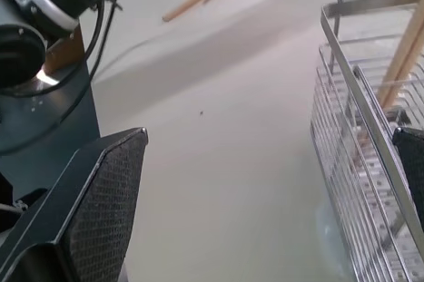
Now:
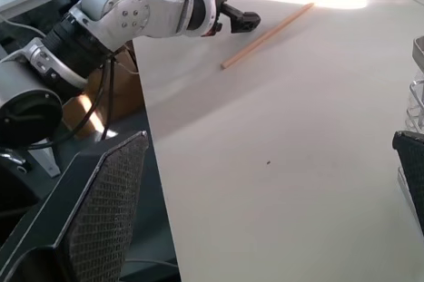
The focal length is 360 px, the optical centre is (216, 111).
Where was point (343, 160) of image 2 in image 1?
[268, 112]
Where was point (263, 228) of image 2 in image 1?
[193, 171]
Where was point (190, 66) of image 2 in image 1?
[132, 17]
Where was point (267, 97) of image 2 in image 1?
[205, 51]
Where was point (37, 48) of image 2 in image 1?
moved
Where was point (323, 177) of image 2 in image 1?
[249, 126]
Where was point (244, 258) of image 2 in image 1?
[174, 196]
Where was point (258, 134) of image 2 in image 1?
[194, 86]
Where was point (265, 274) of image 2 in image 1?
[191, 209]
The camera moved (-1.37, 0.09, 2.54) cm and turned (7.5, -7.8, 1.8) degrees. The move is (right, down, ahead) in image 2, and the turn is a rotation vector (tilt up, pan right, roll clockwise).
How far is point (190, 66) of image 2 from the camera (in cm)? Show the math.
In image 1: (132, 17)
Lens distortion: small
Corrected for the turn = (132, 17) rotated by (-7.5, 7.8, -1.8) degrees = (182, 69)
Shift in x = 182 - 190 = -8 px, too small to triangulate
Estimated depth ≈ 50.8 cm
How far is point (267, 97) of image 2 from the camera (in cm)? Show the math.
In image 1: (205, 51)
Lens distortion: small
Corrected for the turn = (205, 51) rotated by (-7.5, 7.8, -1.8) degrees = (253, 98)
Shift in x = 253 - 267 = -14 px
Pixels from centre = 253 - 216 = 37 px
Depth = (focal length · move right - pixels from centre · move ahead) / shift = (360 · (-1.37) - 37 · 2.54) / (-14) = (-493.2 - 93.98) / (-14) = -587.18 / (-14) = 41.9 cm
